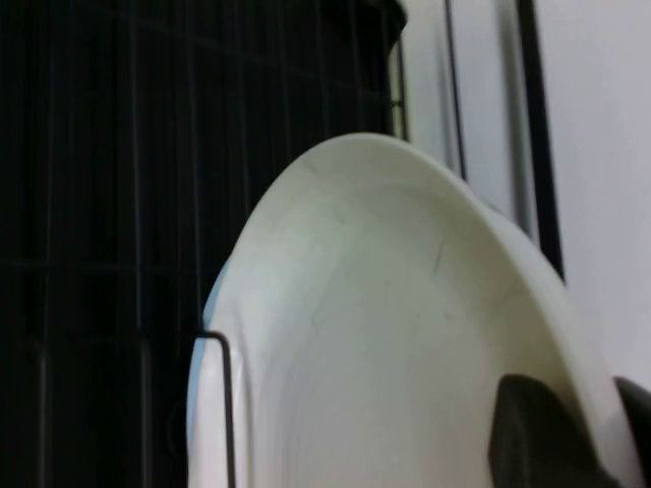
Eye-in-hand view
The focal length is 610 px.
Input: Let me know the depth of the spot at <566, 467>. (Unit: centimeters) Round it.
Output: ~8 centimeters
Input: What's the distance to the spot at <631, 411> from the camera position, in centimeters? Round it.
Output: ~10 centimeters
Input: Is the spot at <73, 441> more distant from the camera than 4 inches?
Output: yes
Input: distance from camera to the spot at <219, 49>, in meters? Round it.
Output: ~0.34 meters
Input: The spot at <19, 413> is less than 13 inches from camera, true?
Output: yes
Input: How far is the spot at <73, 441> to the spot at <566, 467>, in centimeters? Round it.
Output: ~25 centimeters
